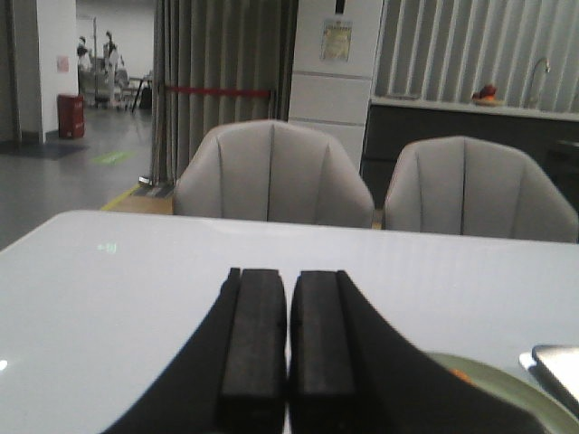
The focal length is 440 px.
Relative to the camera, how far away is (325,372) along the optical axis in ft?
0.27

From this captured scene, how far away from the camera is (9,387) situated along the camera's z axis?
39.3cm

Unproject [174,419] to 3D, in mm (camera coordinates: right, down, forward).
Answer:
(-16, 31, 63)

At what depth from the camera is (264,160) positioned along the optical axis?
116.7cm

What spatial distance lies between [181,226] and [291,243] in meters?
0.21

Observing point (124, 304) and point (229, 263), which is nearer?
point (124, 304)

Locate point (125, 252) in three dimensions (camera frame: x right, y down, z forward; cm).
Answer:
(-25.3, 8.5, 68.3)

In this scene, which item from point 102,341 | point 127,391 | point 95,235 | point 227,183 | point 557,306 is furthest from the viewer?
point 227,183

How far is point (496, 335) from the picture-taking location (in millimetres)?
538

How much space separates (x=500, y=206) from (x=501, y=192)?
0.126ft

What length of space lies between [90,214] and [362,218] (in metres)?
0.60

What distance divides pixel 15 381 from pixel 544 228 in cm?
113.6

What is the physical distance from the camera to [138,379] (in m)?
0.42

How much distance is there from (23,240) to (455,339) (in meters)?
0.63

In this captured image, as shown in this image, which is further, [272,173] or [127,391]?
[272,173]

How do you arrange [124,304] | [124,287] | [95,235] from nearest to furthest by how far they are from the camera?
[124,304], [124,287], [95,235]

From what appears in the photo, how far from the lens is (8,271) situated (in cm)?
59.6

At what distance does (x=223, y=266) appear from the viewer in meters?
0.67

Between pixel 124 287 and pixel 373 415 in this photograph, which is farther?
pixel 124 287

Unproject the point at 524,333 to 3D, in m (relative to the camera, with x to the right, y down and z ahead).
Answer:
(0.288, 0.168, 0.551)

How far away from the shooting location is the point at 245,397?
0.235 ft

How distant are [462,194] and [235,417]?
123.9 cm

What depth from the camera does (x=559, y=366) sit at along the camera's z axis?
417 mm
